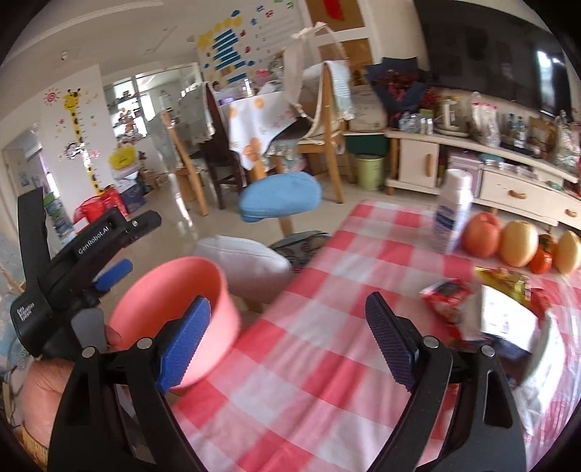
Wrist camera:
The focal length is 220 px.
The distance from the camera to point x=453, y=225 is 10.6 inches.
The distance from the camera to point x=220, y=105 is 43.9 inches.
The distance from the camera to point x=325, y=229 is 48.9 inches.
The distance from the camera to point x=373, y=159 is 53.2 inches.
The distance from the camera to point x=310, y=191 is 27.3 inches.
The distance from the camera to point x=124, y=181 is 94.1 inches.
